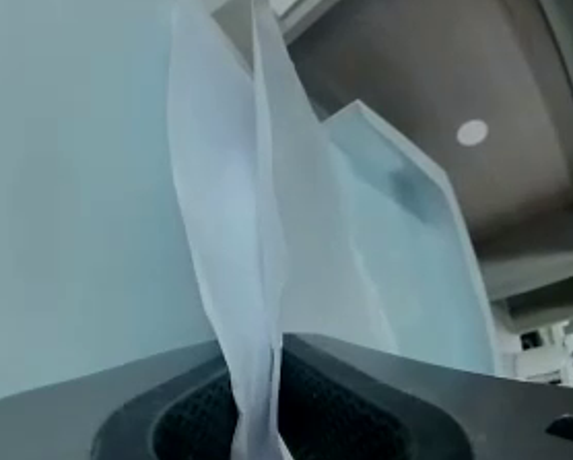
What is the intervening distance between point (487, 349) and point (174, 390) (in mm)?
373

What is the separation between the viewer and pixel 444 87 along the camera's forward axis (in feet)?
1.283

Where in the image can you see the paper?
(260,215)

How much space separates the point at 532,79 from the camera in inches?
13.67

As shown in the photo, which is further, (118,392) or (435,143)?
(435,143)

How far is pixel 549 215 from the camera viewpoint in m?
0.546

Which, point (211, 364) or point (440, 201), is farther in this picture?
point (440, 201)

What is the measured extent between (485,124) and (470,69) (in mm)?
101

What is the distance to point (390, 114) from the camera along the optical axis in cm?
44.2

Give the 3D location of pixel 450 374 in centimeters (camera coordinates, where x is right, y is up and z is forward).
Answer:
(4.5, -4.1, 8.0)

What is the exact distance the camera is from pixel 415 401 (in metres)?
0.071

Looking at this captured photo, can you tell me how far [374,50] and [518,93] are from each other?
225 mm

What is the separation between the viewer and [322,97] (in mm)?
439

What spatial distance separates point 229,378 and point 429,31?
16.92 inches

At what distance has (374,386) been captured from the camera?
0.258 ft

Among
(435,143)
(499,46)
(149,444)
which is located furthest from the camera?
(435,143)

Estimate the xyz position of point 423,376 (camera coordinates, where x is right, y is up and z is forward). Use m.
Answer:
(0.037, -0.041, 0.081)

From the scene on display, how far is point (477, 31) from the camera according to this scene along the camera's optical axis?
0.317 metres
